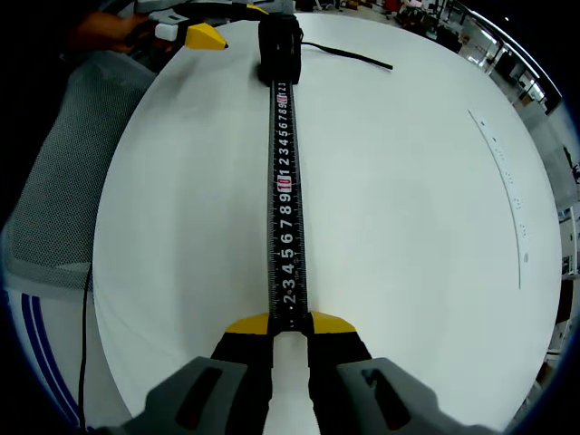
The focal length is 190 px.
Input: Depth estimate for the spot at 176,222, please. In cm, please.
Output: about 14.4 cm
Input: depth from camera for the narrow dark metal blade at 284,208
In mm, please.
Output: about 128 mm
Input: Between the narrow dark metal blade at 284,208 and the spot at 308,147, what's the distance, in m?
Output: about 0.064 m
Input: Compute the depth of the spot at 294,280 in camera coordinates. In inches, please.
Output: about 4.5 in
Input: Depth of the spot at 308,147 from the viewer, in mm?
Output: about 154 mm
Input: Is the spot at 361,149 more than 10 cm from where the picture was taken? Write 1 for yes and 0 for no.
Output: 1
